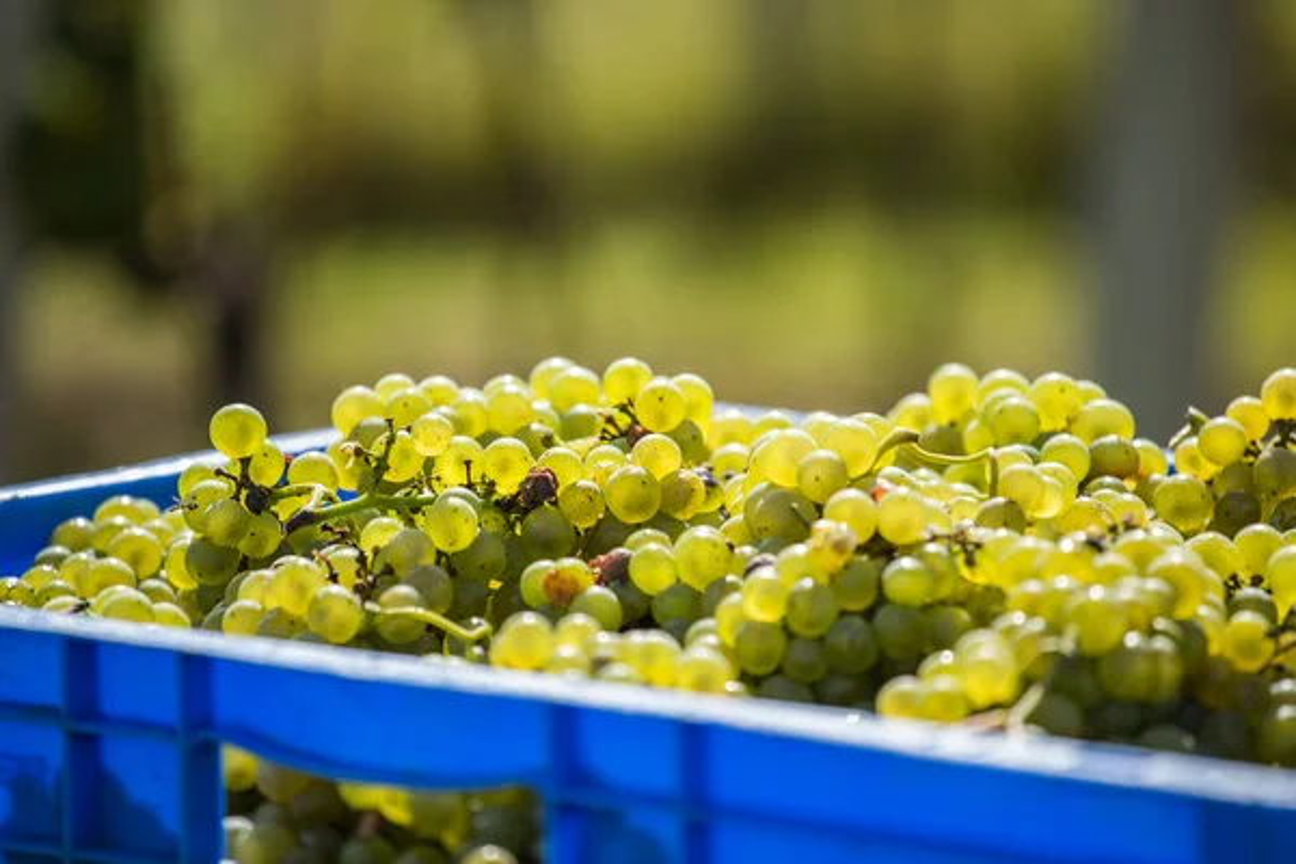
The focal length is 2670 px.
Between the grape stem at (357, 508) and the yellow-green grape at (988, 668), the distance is 19.5 centimeters.
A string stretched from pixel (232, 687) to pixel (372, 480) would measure 14.0 centimeters.
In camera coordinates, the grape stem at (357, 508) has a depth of 66.3 centimeters.
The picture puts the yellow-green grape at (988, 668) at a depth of 53.1 centimeters.
